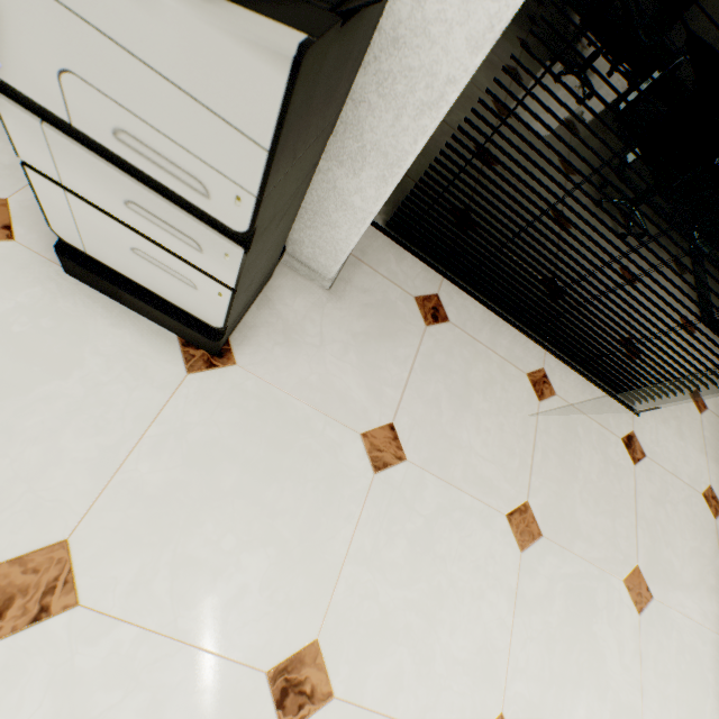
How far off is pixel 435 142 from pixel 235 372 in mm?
2022

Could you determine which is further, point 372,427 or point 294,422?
point 372,427

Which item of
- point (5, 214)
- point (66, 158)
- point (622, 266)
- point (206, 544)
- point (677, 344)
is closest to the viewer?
point (66, 158)

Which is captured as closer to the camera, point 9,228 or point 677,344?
point 9,228

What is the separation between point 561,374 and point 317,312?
1.47 m

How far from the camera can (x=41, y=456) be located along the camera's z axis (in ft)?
3.15

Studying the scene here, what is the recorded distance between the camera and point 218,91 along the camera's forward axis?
1.66ft

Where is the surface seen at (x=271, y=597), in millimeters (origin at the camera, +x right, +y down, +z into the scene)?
(-264, 711, 1075)

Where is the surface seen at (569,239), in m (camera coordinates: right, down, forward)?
(1.54, -0.88, 2.65)

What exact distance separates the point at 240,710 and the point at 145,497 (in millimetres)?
621

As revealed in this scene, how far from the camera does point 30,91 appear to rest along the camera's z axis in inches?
24.7

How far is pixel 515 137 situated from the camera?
9.34 feet

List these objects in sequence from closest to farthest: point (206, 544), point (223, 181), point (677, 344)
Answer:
point (223, 181) < point (206, 544) < point (677, 344)

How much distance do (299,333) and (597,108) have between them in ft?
15.3

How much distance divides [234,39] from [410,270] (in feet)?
4.70

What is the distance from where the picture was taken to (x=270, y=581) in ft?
3.57

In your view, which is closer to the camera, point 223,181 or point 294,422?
point 223,181

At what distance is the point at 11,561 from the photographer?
87 cm

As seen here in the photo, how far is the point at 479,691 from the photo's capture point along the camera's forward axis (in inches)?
48.9

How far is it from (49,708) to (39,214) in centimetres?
135

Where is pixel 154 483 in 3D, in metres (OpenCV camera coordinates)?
(-0.60, 0.36, 1.05)

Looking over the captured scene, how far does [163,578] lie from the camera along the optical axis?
98 centimetres

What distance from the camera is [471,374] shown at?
5.74 feet
